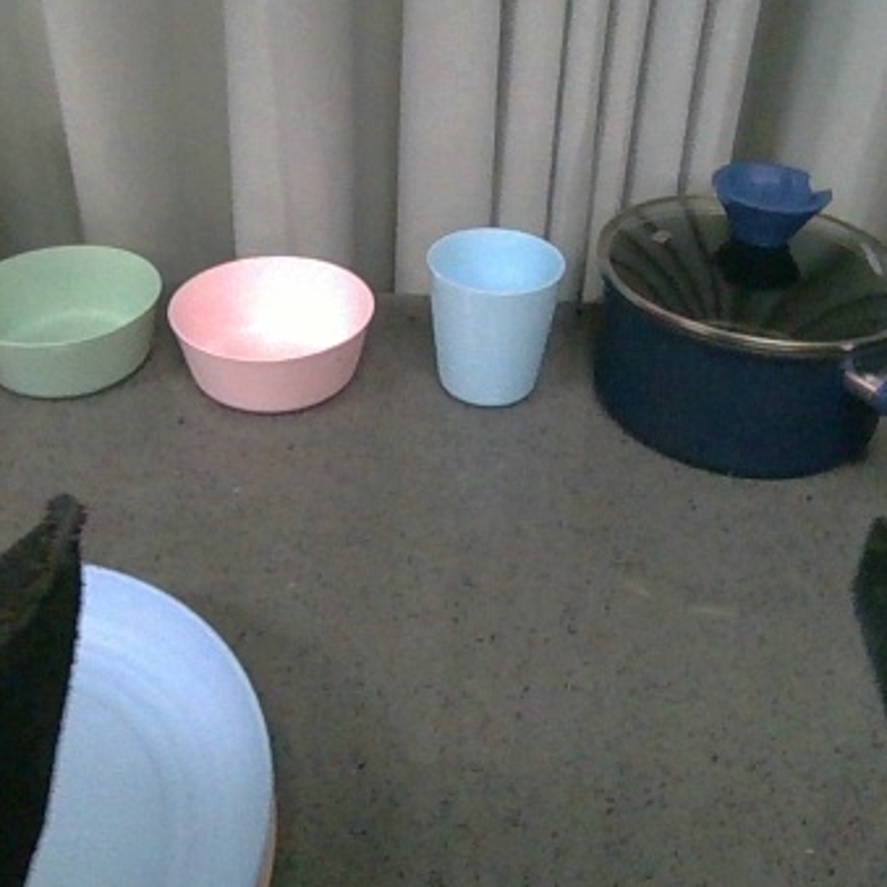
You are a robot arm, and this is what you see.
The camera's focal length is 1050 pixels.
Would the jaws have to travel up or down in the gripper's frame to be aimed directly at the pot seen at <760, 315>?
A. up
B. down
B.

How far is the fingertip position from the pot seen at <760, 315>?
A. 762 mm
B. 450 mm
B.

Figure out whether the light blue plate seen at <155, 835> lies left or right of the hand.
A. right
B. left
B.

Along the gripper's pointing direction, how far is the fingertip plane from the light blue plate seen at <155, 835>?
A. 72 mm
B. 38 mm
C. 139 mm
C.

